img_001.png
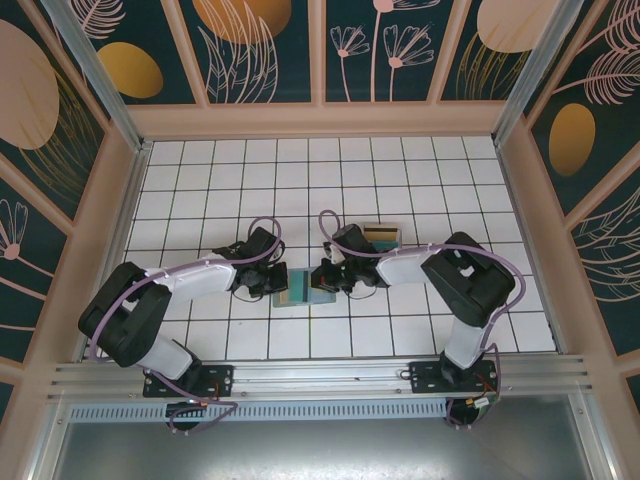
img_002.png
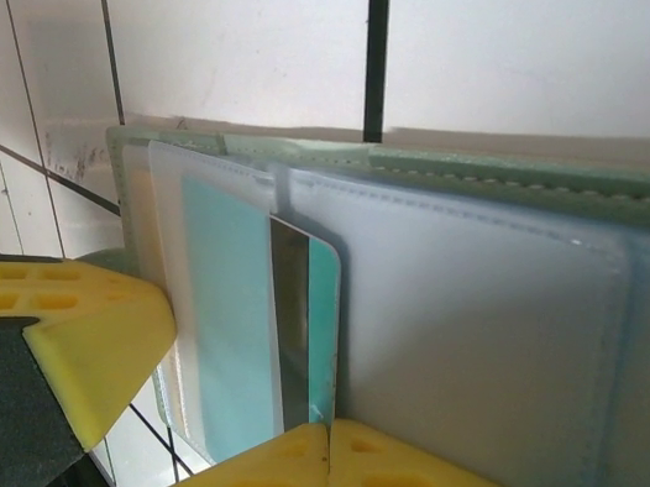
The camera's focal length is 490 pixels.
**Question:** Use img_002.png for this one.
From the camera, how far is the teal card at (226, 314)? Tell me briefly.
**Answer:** Around 0.114 m.

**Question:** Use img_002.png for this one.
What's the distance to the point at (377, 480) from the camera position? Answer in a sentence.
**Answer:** The point at (377, 480) sits about 0.068 m away.

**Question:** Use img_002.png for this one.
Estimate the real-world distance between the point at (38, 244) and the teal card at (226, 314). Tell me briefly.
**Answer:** About 0.216 m, straight-line.

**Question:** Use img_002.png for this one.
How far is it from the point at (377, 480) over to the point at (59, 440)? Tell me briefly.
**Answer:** roughly 0.083 m

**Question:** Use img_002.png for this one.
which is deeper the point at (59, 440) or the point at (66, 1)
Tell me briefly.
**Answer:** Farther: the point at (66, 1)

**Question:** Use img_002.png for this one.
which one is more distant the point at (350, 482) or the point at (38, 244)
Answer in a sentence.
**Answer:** The point at (38, 244) is more distant.

